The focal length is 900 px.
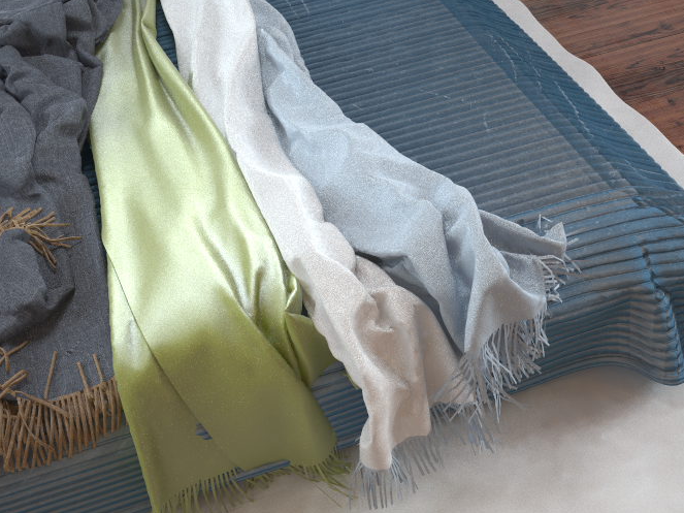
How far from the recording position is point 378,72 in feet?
6.55

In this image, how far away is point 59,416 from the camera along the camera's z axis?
1412 mm

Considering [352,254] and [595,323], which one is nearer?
[352,254]

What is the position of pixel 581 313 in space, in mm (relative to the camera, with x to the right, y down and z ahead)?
(402, 94, 1529)

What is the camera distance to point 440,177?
1.56m

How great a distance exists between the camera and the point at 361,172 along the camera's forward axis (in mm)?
1571

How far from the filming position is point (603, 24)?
2.62m

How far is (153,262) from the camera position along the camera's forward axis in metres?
1.48

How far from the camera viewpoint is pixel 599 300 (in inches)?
60.2

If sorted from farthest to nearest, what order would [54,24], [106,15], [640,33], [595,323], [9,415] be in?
[640,33] → [106,15] → [54,24] → [595,323] → [9,415]

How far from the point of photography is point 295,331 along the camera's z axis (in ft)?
4.56

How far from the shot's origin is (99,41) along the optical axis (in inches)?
82.3

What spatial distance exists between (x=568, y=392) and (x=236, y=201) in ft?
2.22

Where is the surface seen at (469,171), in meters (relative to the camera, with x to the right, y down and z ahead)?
(0.24, -0.16, 1.69)

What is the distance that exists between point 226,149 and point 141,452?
579 mm

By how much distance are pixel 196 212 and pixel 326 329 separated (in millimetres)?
334

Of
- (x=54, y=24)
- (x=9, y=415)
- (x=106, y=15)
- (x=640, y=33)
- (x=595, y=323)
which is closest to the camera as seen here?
(x=9, y=415)

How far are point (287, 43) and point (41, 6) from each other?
1.96 feet

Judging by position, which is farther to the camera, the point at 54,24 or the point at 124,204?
the point at 54,24

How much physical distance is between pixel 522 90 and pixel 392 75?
30 cm

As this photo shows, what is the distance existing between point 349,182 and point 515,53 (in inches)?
26.7

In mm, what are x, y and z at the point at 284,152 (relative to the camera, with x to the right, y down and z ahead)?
(-114, -206, 1771)
